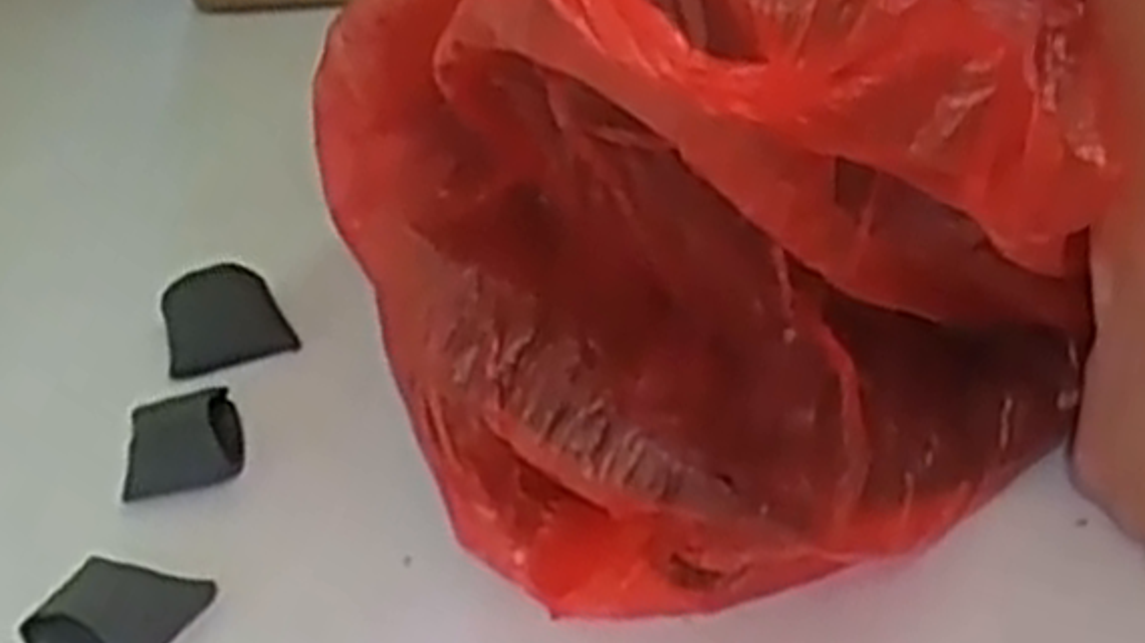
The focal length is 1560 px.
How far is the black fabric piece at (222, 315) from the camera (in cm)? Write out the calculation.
Edges: (169, 373), (299, 339)
Actual size: about 4.7 cm
Size in pixels = sqrt((299 - 169)^2 + (373 - 339)^2) = 134 px
Distance from the camera = focal length * actual size / size in pixels = 1560 * 4.7 / 134 = 54.7 cm
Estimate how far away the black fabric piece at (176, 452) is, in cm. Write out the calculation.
Edges: (128, 444), (245, 444)
Actual size: about 3.9 cm
Size in pixels = 245 - 128 = 117 px
Distance from the camera = focal length * actual size / size in pixels = 1560 * 3.9 / 117 = 52.0 cm
